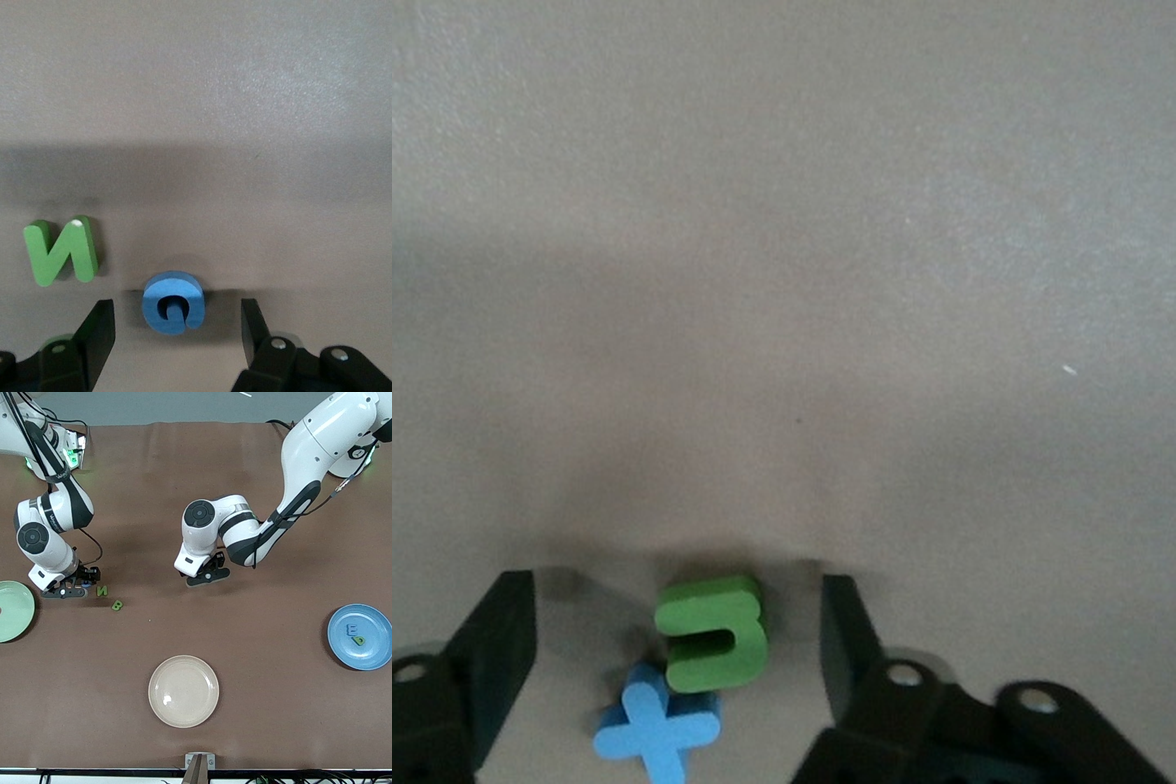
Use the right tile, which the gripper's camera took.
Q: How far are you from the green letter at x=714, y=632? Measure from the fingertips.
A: approximately 1.3 cm
